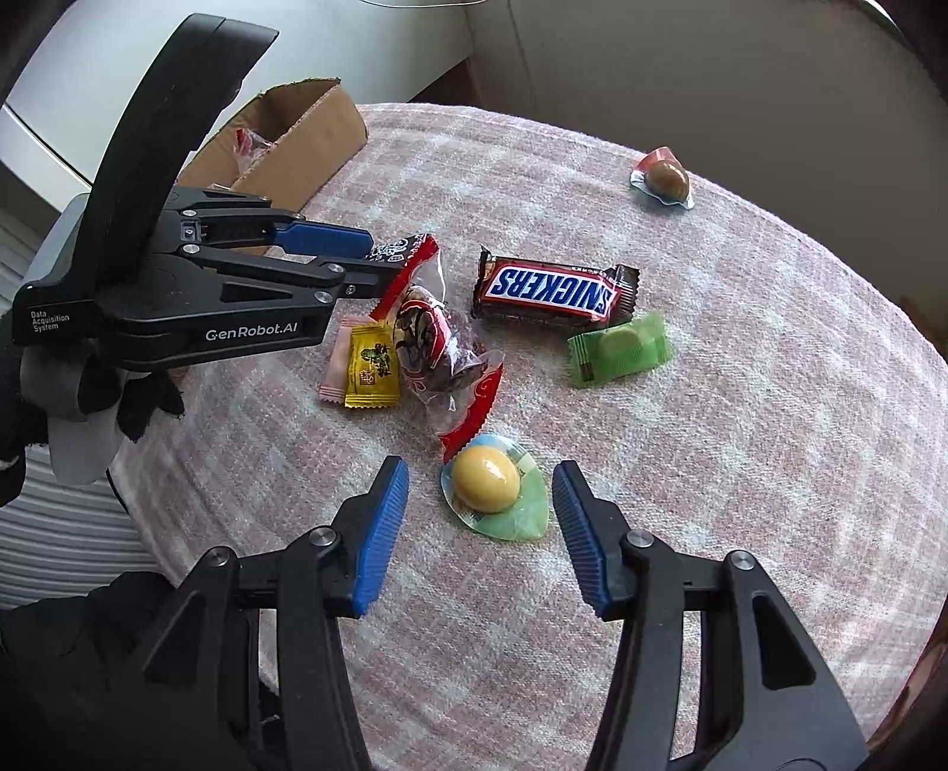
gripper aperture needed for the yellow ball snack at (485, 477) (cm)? It's about 2.5 centimeters across.
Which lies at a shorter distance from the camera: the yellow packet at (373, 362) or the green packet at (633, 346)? the green packet
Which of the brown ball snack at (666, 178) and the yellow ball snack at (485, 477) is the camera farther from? My answer is the brown ball snack.
